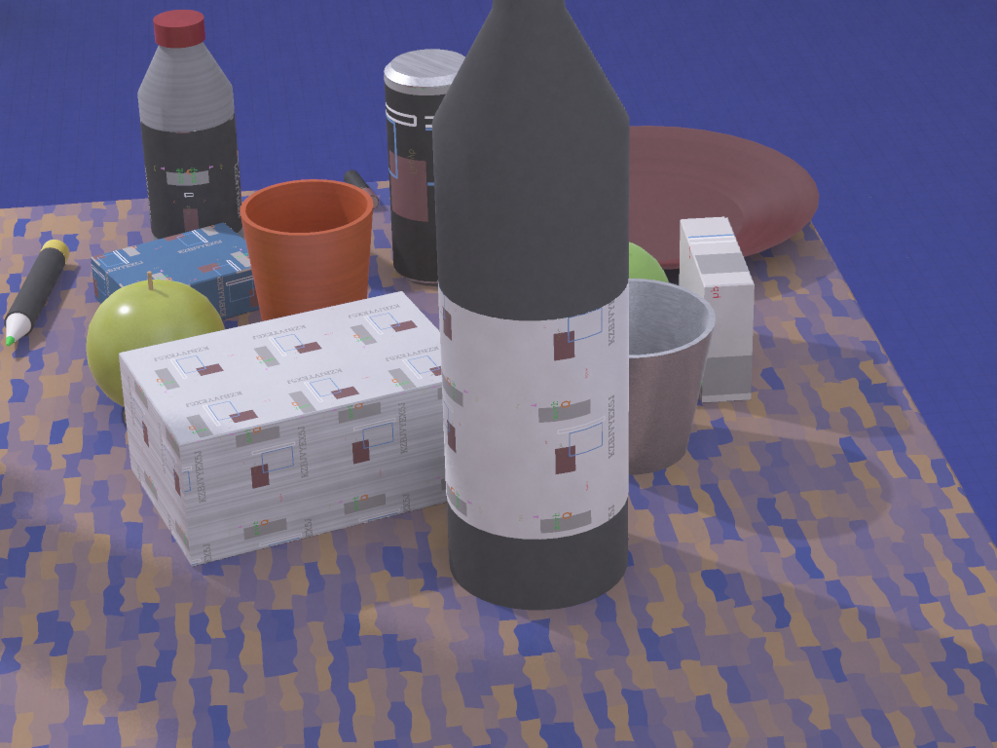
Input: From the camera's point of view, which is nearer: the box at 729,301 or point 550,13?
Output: Point 550,13.
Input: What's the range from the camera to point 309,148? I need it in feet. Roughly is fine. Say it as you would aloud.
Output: Thirteen feet.
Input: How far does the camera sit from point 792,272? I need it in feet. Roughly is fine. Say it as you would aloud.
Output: Five feet.
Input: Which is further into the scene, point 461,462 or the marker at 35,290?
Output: The marker at 35,290.
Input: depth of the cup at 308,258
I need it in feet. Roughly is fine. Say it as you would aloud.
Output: Four feet.
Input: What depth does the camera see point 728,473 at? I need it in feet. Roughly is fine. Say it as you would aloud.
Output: Four feet.
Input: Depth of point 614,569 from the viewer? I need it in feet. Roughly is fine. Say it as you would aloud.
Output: Four feet.
